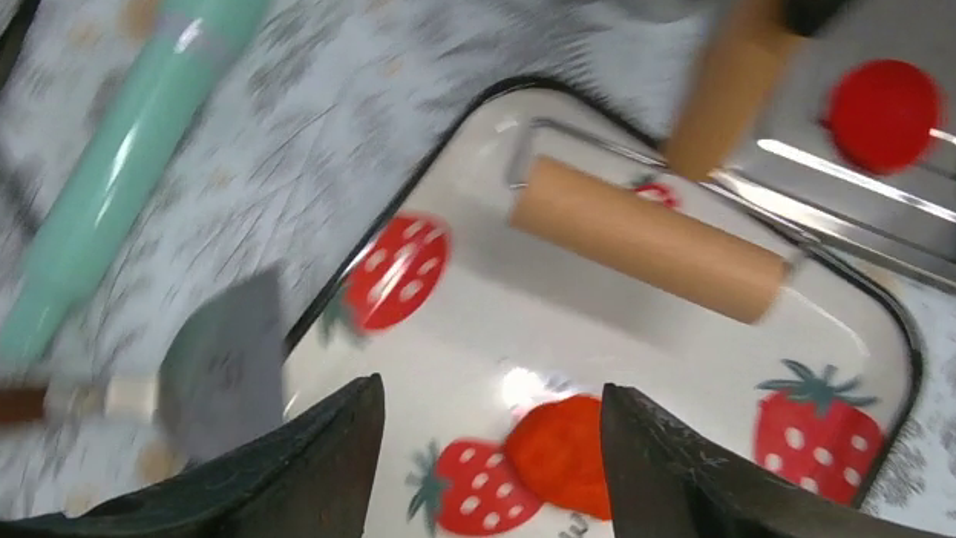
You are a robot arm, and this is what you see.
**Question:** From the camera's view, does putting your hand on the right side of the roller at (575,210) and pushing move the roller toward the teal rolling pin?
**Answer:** yes

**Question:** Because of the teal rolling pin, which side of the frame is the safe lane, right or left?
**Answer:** right

